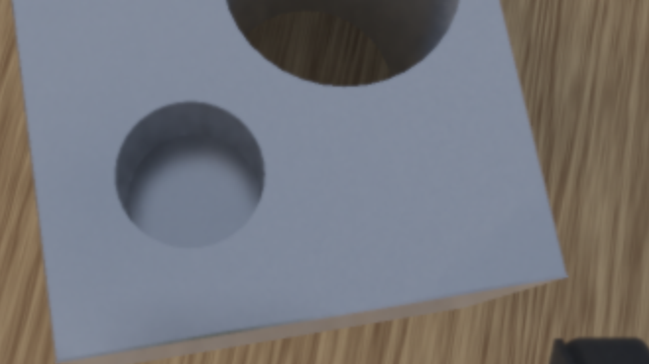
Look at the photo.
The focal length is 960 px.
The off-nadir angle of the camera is 13 degrees.
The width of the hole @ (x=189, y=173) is 25 millimetres.
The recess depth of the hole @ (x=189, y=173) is 23 millimetres.
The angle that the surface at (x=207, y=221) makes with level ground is 0 degrees.
